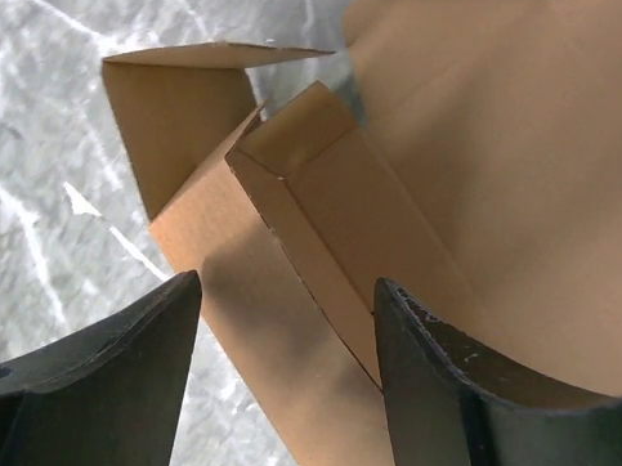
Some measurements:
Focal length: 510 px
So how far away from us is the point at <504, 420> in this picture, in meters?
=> 0.055 meters or so.
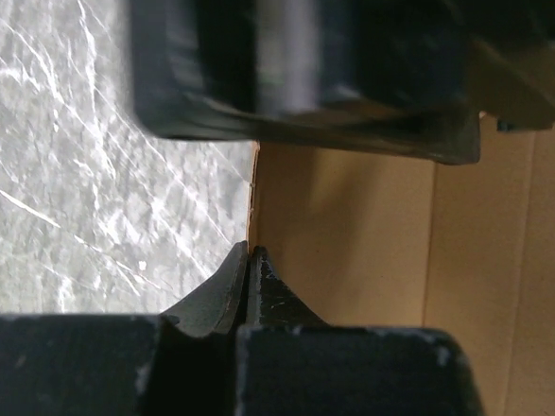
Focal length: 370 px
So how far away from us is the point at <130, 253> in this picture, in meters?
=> 0.267 meters or so.
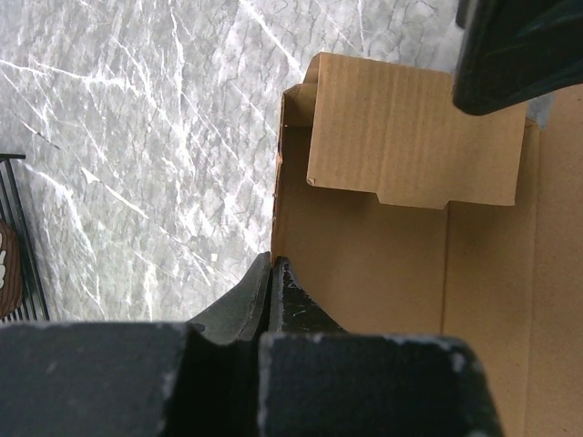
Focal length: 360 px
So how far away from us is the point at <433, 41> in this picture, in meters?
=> 0.195 meters or so.
